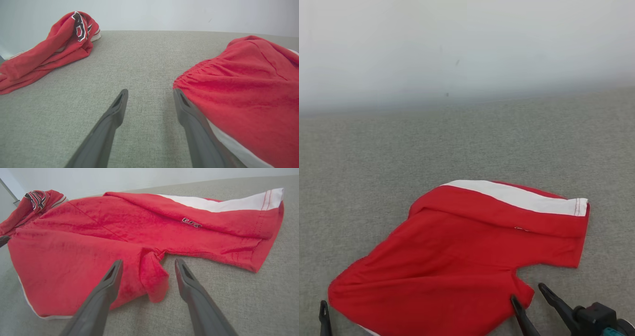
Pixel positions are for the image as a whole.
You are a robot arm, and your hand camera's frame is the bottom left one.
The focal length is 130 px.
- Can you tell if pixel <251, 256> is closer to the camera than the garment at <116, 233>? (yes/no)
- Yes.
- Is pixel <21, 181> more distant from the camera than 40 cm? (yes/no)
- Yes.
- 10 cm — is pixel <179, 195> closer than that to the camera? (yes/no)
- No.
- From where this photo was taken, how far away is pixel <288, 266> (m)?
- 0.122 m.
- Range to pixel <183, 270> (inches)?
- 3.8 in.
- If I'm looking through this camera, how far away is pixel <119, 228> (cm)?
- 21.8 cm.
